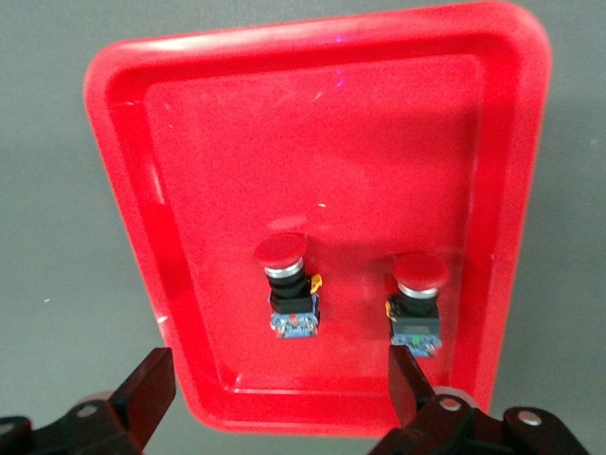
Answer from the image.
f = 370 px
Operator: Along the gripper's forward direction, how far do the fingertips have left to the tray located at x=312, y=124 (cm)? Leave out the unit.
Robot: 9.0
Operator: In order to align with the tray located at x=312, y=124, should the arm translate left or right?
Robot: right
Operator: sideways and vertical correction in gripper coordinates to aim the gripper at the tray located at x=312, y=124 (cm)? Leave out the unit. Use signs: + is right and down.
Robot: (1.5, -12.5)
